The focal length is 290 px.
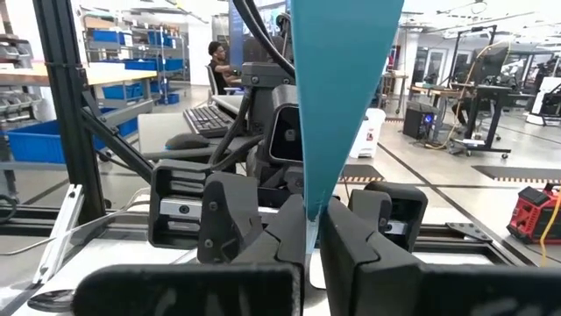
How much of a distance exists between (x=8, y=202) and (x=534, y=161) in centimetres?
510.0

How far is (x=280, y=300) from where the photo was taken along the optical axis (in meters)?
0.036

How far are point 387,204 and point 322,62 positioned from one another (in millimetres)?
142

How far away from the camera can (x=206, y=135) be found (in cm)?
91.4

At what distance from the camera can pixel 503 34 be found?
15.121 feet

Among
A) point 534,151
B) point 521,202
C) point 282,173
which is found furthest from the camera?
point 534,151

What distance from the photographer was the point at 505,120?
5.146 metres

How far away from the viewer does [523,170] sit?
11.307ft

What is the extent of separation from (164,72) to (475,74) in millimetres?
4653

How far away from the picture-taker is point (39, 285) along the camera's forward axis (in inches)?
15.78

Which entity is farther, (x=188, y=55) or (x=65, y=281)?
(x=188, y=55)

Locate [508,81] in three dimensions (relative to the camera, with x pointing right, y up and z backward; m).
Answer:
(3.044, 1.052, -3.787)

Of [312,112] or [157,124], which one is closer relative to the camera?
[312,112]

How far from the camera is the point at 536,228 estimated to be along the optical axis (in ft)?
6.286

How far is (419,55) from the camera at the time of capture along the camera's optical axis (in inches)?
191.02

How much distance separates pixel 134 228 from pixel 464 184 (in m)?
3.282

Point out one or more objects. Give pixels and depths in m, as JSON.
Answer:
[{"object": "blue handle", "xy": [306, 206], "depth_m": 0.094}]

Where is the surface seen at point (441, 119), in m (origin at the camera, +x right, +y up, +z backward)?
(2.388, 0.594, -4.267)
